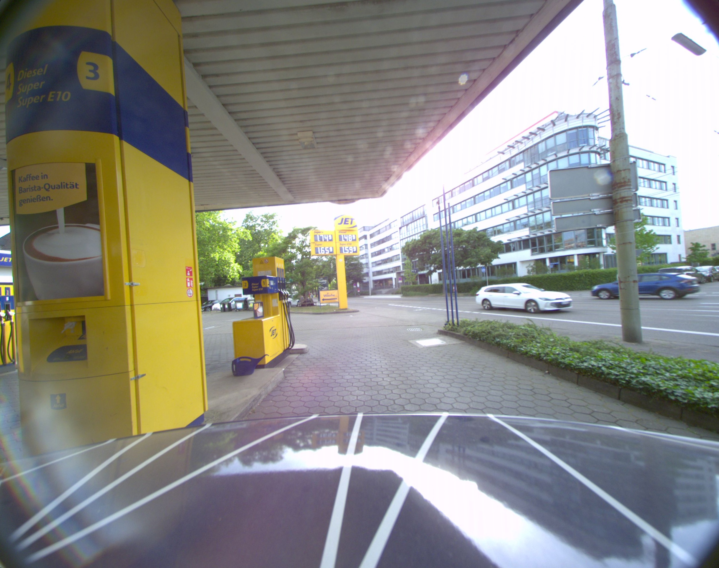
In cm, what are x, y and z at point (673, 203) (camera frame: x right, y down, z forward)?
(5528, -1462, 4469)

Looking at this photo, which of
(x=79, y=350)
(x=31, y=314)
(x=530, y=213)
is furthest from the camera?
(x=530, y=213)

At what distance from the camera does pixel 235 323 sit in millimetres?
16871

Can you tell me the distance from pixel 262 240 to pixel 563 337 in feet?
190

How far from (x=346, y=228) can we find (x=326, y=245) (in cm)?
227

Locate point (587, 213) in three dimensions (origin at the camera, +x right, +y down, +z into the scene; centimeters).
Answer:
(560, -180, 623)

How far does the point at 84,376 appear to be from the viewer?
1763 millimetres

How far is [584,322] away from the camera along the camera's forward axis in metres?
9.99

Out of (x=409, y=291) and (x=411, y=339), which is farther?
(x=409, y=291)

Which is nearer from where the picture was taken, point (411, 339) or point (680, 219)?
point (411, 339)

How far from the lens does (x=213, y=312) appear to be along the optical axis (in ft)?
91.7

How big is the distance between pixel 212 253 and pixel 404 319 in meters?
30.6

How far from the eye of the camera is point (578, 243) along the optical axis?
1229 inches

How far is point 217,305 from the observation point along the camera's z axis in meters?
28.7

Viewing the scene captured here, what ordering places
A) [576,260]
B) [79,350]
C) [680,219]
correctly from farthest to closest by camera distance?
[680,219], [576,260], [79,350]

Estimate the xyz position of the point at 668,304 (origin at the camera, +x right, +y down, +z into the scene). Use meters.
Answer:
(15.63, 0.88, 12.81)

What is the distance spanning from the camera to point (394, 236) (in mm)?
69749

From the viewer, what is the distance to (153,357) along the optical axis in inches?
86.4

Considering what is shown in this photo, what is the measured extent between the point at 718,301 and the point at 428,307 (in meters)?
14.5

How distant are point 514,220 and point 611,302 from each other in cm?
2584

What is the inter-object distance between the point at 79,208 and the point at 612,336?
37.6ft

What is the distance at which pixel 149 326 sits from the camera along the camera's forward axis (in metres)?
2.17
